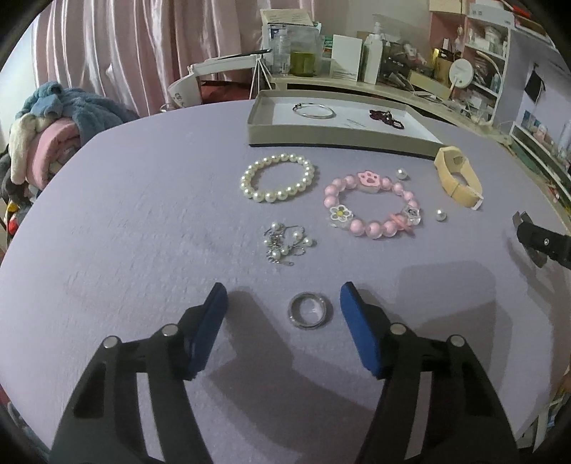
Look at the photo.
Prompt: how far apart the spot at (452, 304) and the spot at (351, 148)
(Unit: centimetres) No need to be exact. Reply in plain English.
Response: The spot at (452, 304) and the spot at (351, 148) sit about 20 centimetres from each other.

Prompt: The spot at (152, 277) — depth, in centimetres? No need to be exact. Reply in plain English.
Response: The distance from the camera to the spot at (152, 277) is 13 centimetres.

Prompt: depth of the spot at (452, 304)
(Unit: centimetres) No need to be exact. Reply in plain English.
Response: In camera coordinates, the spot at (452, 304) has a depth of 11 centimetres.

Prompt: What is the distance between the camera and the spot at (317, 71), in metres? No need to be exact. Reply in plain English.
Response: The spot at (317, 71) is at a depth of 0.63 metres.

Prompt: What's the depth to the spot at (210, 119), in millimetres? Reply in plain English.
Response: The spot at (210, 119) appears at a camera distance of 312 millimetres.

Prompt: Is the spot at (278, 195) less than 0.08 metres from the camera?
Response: No

